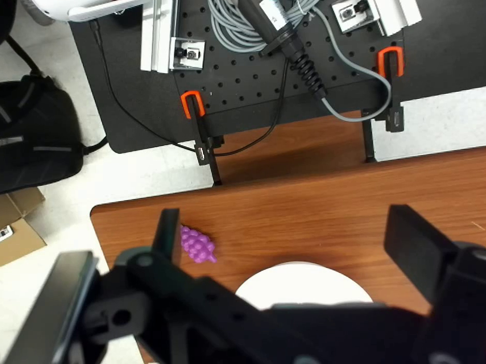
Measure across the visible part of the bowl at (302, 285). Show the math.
Physical size: about 15.2 cm
Edges: (239, 287), (353, 280)
Apparent size = sqrt((353 - 239)^2 + (287 - 280)^2) = 114 px
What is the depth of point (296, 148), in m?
1.09
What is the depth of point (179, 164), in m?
1.44
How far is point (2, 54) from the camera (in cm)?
141.2
